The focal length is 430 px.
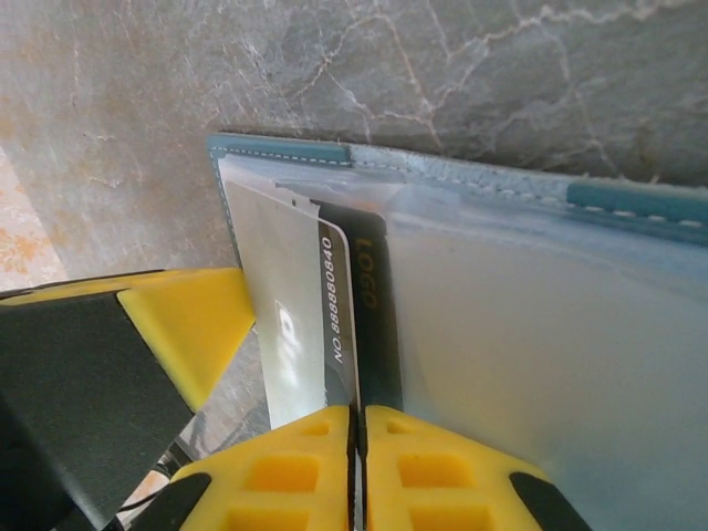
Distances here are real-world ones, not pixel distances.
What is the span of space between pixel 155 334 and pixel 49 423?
29 millimetres

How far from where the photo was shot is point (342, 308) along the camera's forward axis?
0.275 feet

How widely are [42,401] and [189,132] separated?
0.267 ft

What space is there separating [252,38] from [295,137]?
0.022 m

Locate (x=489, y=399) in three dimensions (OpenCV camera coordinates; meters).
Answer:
(0.021, 0.022, 0.070)

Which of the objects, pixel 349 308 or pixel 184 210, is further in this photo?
pixel 184 210

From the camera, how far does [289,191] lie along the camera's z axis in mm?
88

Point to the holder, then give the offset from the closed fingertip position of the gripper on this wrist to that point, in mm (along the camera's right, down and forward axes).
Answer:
(620, 205), offset (31, -42, -42)

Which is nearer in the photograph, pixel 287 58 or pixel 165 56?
pixel 287 58

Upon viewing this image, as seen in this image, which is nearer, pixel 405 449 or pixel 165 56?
pixel 405 449

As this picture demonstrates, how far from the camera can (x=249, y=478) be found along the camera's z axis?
6.4 centimetres

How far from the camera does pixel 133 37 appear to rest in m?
0.131

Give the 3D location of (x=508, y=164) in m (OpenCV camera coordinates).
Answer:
(0.022, -0.014, 0.063)

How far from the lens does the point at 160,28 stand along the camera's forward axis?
117mm

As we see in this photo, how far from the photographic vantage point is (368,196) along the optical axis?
7.5cm

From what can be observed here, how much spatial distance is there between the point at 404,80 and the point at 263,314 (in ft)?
0.258

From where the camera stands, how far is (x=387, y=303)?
0.078 meters

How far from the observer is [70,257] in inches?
17.01
